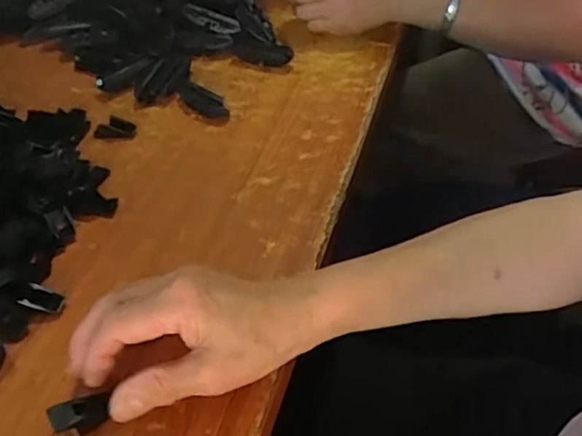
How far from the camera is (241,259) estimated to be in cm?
45.2

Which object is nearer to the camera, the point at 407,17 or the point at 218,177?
the point at 218,177

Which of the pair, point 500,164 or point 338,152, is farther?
point 500,164

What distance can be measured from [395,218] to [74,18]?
1.799 feet

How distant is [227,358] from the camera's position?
332mm

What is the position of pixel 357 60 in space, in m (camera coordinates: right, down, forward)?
(0.076, -0.180, 0.658)

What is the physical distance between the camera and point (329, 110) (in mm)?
586

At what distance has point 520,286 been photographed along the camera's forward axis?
0.38m

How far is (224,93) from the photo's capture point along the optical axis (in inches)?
24.55

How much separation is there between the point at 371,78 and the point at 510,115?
281 mm

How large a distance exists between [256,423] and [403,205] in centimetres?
62.1

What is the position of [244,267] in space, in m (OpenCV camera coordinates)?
(-0.036, 0.038, 0.446)

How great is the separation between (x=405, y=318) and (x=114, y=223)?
257mm

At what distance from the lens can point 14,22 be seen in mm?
737

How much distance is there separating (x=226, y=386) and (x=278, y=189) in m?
0.21

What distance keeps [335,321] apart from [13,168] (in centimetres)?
32.9

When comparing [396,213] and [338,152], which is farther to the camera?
[396,213]

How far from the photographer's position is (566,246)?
1.216 ft

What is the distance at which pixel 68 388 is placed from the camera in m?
0.38

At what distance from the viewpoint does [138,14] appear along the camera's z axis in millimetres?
671

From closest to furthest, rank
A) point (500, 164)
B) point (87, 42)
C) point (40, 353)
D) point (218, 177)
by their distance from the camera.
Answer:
point (40, 353) → point (218, 177) → point (87, 42) → point (500, 164)

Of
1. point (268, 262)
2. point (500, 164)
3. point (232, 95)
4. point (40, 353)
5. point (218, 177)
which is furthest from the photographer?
point (500, 164)

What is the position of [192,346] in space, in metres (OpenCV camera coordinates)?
(-0.058, 0.076, 0.339)
